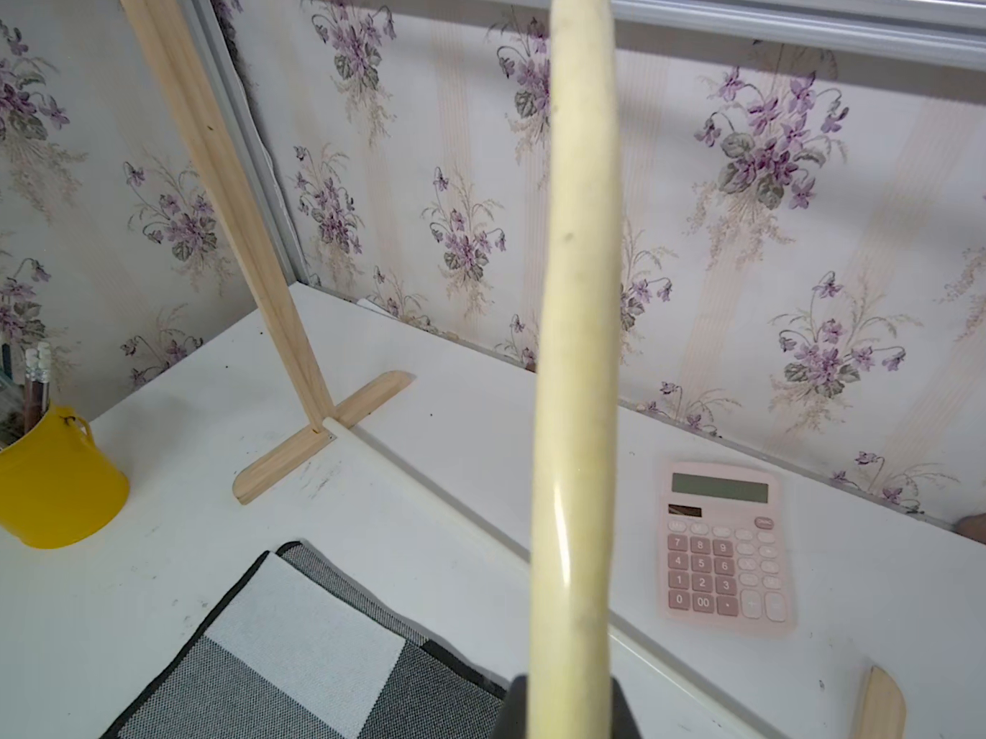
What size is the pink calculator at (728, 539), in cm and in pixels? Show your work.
True size ~ 15.2 cm
Edge pixels: (723, 629), (733, 465)
Apparent size = sqrt((733 - 723)**2 + (629 - 465)**2) = 164 px
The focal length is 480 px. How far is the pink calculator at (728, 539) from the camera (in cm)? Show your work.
Depth = focal length * true size / apparent size = 480 * 15.2 / 164 = 44.5 cm
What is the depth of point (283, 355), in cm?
48.1
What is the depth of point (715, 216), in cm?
47.5
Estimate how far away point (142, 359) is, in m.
0.648
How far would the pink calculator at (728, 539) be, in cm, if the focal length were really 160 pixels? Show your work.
Depth = focal length * true size / apparent size = 160 * 15.2 / 164 = 14.8 cm
